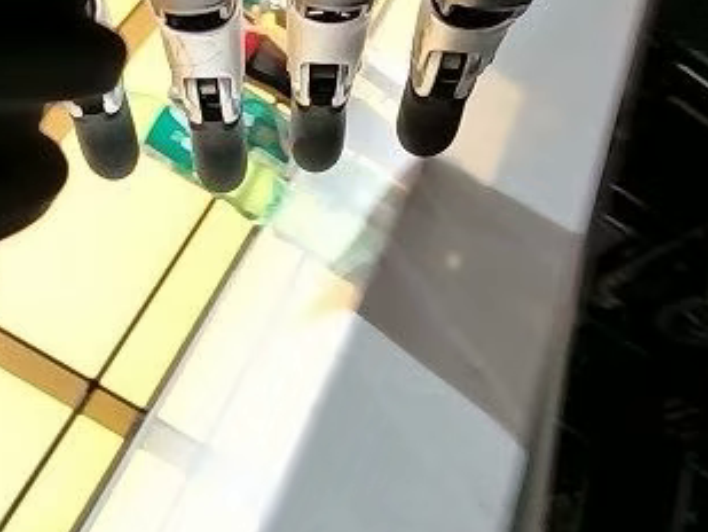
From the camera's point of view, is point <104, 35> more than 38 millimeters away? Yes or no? Yes
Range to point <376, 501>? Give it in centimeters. Approximately 12.7 centimeters
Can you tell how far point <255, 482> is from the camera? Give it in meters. Approximately 0.127 meters
